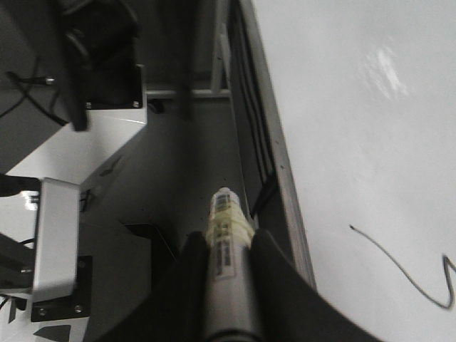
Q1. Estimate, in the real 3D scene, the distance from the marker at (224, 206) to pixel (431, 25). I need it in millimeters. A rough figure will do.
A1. 332 millimeters

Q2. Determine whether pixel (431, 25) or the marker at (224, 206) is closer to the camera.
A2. the marker at (224, 206)

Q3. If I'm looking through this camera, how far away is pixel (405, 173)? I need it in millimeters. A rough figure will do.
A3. 331 millimeters

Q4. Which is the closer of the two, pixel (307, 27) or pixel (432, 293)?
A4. pixel (432, 293)

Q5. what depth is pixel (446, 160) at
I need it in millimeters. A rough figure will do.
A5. 310 millimeters

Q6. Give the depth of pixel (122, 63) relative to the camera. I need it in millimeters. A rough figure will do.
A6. 469 millimeters

